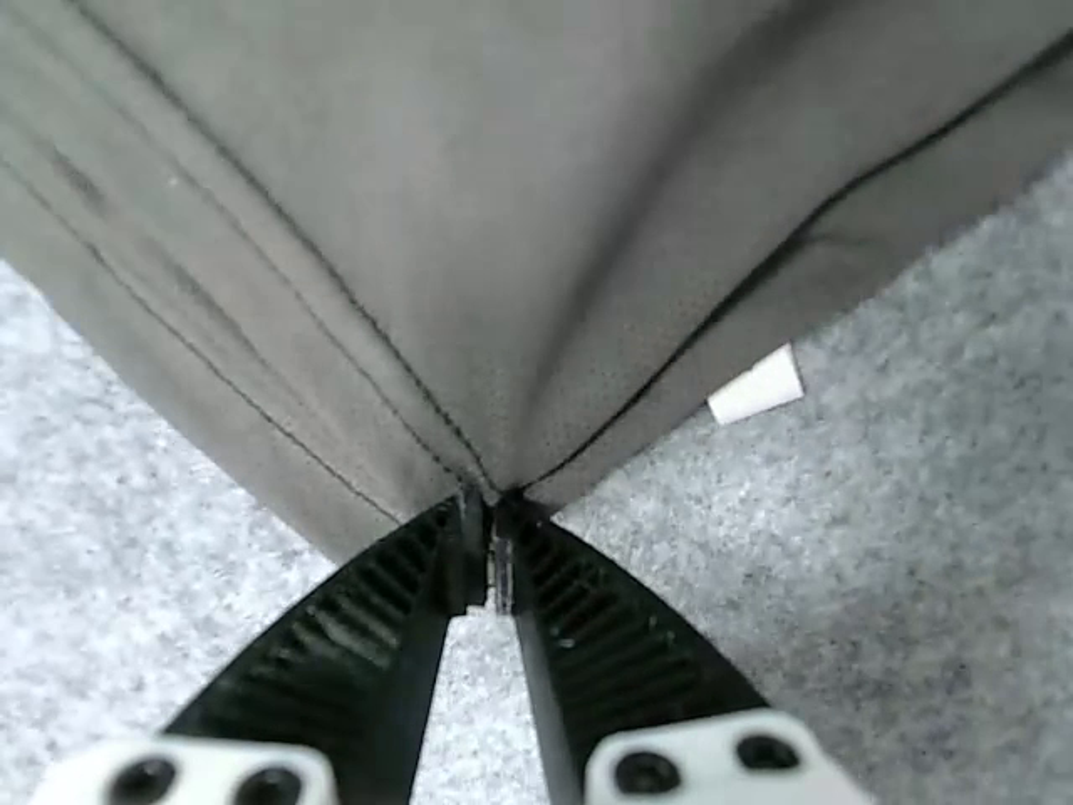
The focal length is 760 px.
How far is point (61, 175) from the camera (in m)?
0.117
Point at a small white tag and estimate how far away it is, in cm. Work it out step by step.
Position in the image: (755, 386)
Edge pixels: (707, 403), (797, 369)
Apparent size = √((797 − 707)² + (403 − 369)²) = 96 px
Actual size ≈ 1.5 cm
Distance = focal length × actual size / apparent size = 760 × 1.5 / 96 = 11.9 cm
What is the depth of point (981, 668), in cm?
13.0
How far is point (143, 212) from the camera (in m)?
0.129
